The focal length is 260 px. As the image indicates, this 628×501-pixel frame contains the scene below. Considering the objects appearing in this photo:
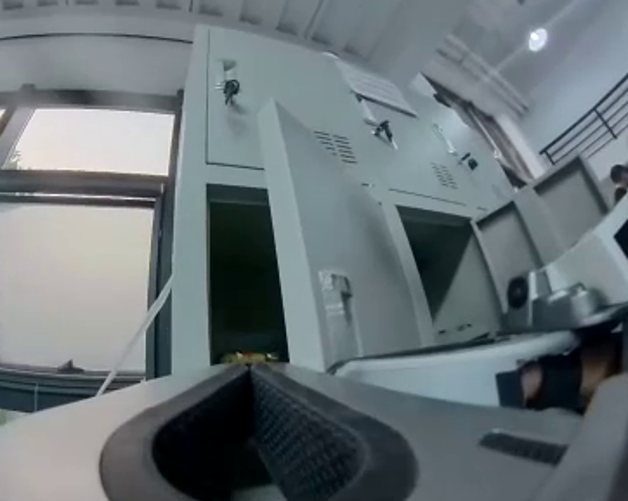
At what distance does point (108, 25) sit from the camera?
0.783m

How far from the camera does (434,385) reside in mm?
89

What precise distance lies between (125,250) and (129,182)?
11.48 inches

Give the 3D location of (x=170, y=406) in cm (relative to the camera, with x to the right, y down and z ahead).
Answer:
(-4.2, 5.1, 6.7)

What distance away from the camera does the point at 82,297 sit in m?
0.749

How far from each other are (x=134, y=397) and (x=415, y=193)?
1.609ft

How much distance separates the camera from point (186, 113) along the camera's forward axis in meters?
0.304

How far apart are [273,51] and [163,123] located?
106.0 centimetres

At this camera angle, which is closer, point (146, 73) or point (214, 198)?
point (214, 198)

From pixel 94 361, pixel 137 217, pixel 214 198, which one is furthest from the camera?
pixel 137 217

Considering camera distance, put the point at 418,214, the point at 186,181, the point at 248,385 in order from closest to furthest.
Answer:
the point at 248,385 → the point at 186,181 → the point at 418,214

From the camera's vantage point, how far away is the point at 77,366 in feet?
2.201

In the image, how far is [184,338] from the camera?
19.9 cm

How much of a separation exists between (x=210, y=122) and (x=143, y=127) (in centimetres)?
122.1

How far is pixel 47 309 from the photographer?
2.171 feet

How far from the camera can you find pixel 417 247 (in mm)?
629

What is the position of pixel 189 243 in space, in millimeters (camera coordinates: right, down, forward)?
(-120, -6, 235)

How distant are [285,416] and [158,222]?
1039mm

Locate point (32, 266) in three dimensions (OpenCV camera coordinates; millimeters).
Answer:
(-1101, 76, 663)

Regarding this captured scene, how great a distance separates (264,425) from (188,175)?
0.263 metres

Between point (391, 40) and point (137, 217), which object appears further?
point (391, 40)

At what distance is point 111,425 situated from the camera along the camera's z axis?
2.03 inches
